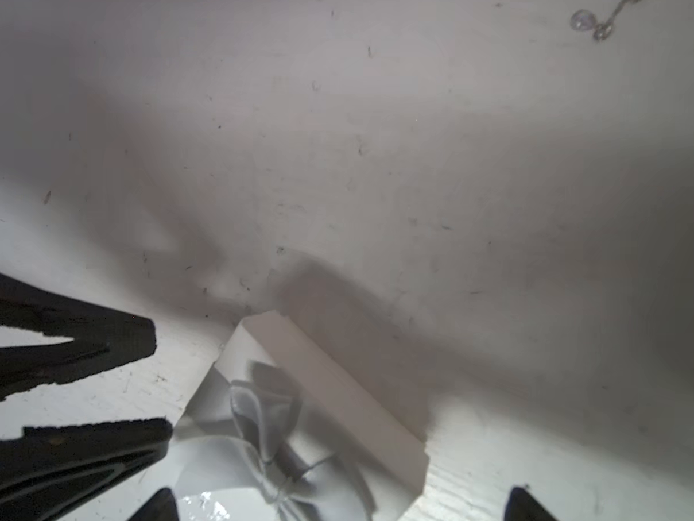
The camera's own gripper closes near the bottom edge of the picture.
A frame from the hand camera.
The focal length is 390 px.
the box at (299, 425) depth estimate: 12 cm
